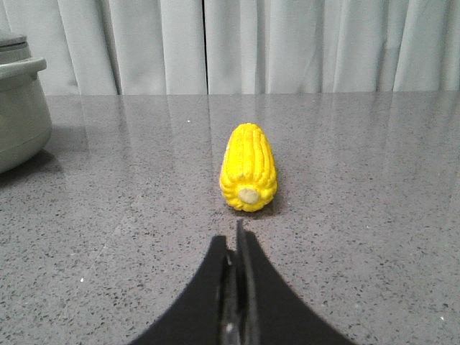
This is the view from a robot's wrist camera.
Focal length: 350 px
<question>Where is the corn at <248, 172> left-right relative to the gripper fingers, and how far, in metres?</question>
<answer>My estimate is 0.013 metres to the right.</answer>
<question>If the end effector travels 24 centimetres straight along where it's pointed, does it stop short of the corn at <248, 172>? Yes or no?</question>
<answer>No.</answer>
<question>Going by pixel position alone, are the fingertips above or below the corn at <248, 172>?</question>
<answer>In the picture, the fingertips are below the corn at <248, 172>.</answer>
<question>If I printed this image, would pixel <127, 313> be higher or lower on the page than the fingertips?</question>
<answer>In the image, pixel <127, 313> appears lower than the fingertips.</answer>
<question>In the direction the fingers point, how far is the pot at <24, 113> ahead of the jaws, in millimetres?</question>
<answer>That'd be 283 millimetres.</answer>
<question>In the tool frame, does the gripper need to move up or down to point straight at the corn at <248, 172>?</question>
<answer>Move the gripper down.</answer>
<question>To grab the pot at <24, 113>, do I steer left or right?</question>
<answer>Left!</answer>
